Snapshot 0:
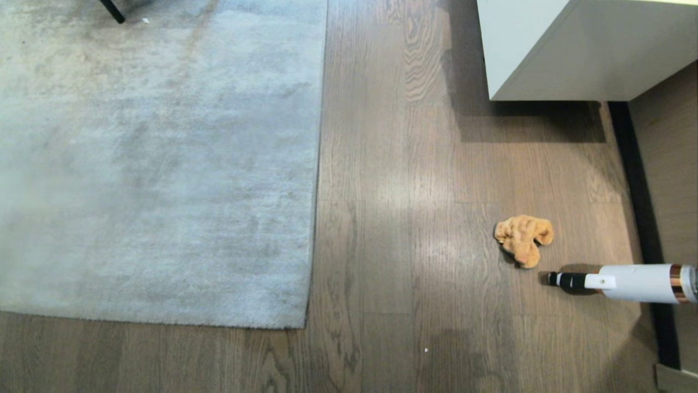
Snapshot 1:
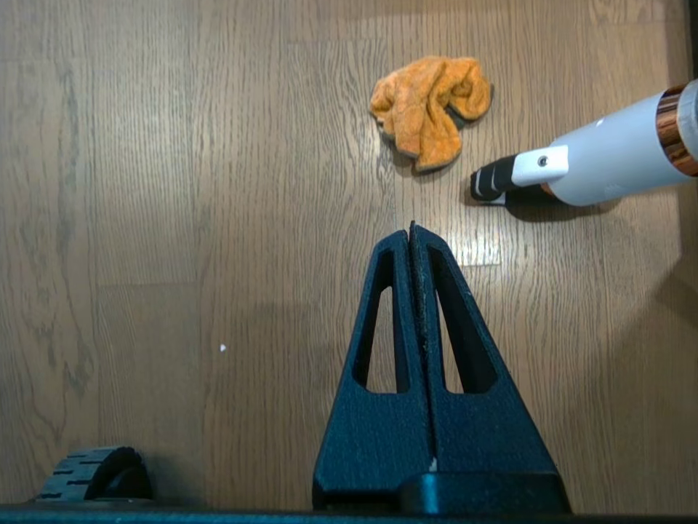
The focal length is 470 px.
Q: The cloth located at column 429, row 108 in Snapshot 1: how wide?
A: 0.131 m.
